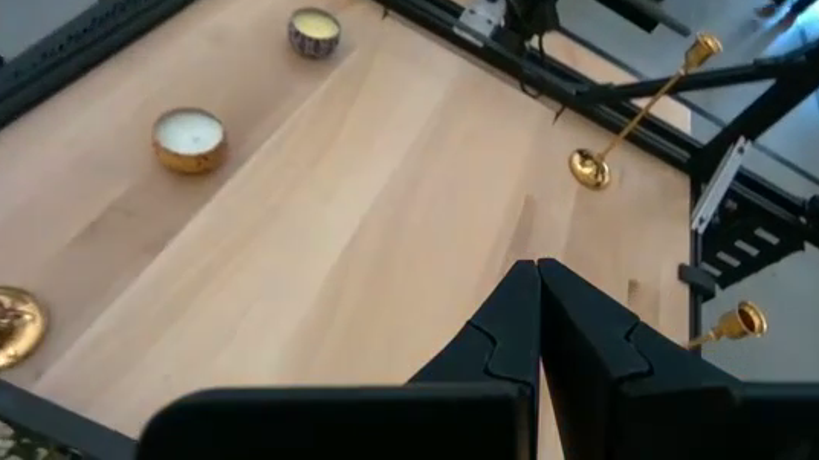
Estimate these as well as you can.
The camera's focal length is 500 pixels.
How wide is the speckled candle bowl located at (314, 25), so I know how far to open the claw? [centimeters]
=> 6.0
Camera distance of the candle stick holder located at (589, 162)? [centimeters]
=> 71.4
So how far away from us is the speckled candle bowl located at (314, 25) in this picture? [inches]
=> 24.5
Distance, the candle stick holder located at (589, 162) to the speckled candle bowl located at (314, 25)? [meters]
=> 0.413
